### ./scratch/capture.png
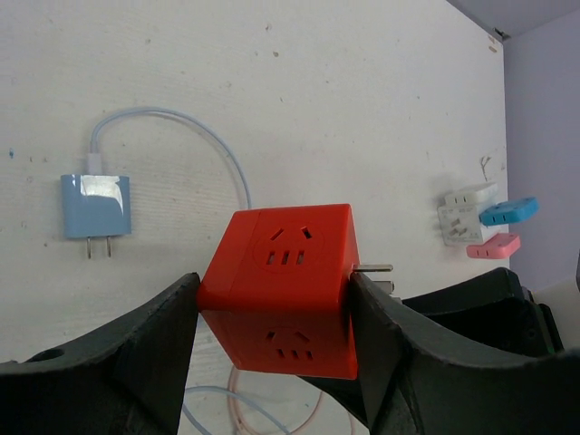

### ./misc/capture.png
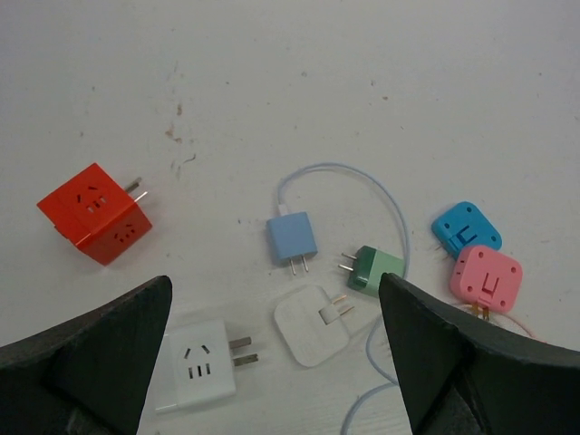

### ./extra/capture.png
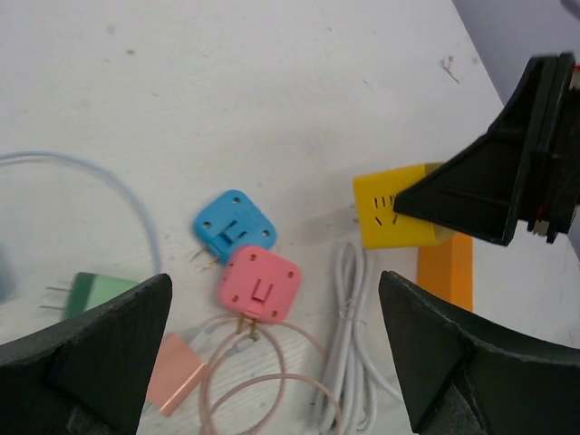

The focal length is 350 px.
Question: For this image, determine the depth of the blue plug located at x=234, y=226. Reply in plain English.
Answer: In camera coordinates, the blue plug located at x=234, y=226 has a depth of 0.308 meters.

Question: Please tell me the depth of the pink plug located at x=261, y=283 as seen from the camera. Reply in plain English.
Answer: The estimated depth of the pink plug located at x=261, y=283 from the camera is 0.291 meters.

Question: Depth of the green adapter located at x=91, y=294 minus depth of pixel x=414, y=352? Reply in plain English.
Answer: Seen from the camera, the green adapter located at x=91, y=294 lies further off than pixel x=414, y=352 by about 0.131 meters.

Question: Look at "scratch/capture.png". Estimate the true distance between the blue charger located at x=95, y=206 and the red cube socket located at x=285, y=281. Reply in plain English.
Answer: The segment joining the blue charger located at x=95, y=206 and the red cube socket located at x=285, y=281 has a length of 0.168 meters.

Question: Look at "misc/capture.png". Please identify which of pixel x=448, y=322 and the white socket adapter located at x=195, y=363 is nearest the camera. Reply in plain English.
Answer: Comparing how far pixel x=448, y=322 and the white socket adapter located at x=195, y=363 are from the camera, the nearer is pixel x=448, y=322.

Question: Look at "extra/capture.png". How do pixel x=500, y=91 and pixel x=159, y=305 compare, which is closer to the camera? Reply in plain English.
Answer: Of pixel x=159, y=305 and pixel x=500, y=91, the one nearer the lens is pixel x=159, y=305.

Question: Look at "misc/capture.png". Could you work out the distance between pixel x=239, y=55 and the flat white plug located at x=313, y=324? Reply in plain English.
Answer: The Euclidean distance from pixel x=239, y=55 to the flat white plug located at x=313, y=324 measures 0.340 meters.

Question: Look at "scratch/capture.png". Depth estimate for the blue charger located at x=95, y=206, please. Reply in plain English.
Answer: The distance between the lens and the blue charger located at x=95, y=206 is 0.235 meters.

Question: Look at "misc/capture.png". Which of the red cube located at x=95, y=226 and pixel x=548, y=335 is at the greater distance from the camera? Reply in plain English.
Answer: Of the red cube located at x=95, y=226 and pixel x=548, y=335, the more distant from the viewpoint is pixel x=548, y=335.

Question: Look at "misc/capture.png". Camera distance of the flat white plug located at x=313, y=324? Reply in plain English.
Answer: The flat white plug located at x=313, y=324 sits 0.324 meters from the camera.

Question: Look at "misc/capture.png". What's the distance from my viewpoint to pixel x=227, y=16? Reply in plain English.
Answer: The camera depth at pixel x=227, y=16 is 0.469 meters.

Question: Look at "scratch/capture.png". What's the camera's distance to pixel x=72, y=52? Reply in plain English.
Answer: The range from the camera to pixel x=72, y=52 is 0.255 meters.

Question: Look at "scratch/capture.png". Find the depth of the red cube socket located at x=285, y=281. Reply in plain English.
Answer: The z-distance from the camera to the red cube socket located at x=285, y=281 is 0.135 meters.

